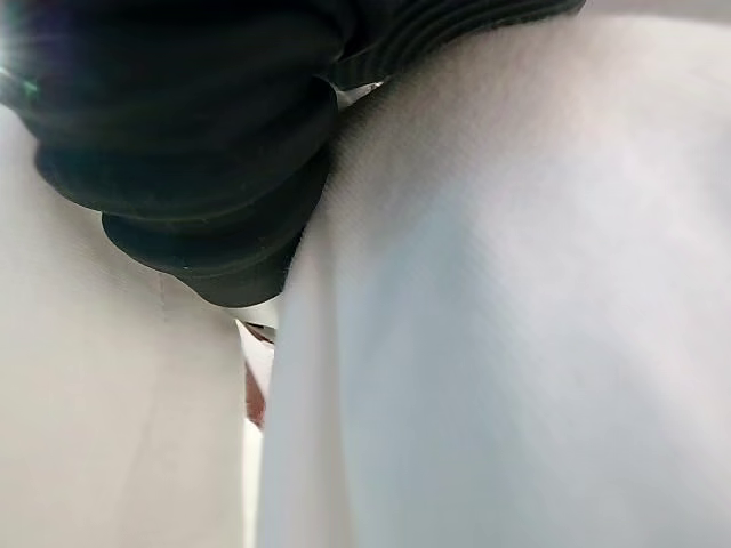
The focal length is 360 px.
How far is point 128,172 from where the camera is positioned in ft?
0.230

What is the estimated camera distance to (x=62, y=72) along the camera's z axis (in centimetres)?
5.7

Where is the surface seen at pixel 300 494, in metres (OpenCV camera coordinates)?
(-0.010, 0.042, 0.075)

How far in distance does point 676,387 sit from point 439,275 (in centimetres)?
4.8

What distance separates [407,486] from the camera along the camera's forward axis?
0.268 feet

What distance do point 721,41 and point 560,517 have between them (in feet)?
0.322

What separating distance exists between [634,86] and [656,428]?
0.063m

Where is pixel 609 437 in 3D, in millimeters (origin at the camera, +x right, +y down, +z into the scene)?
(49, 27, 68)

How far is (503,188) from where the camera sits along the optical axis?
76 mm

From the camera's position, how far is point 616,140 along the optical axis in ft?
0.215

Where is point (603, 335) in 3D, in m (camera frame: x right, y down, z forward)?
(0.050, 0.009, 0.072)

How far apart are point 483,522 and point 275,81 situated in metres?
0.093

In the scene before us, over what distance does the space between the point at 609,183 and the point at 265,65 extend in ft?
0.228

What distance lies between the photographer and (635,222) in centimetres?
7.2

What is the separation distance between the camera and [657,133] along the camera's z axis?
0.065m

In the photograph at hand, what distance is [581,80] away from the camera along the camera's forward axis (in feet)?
0.236

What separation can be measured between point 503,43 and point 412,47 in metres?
0.028

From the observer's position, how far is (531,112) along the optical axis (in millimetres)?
71
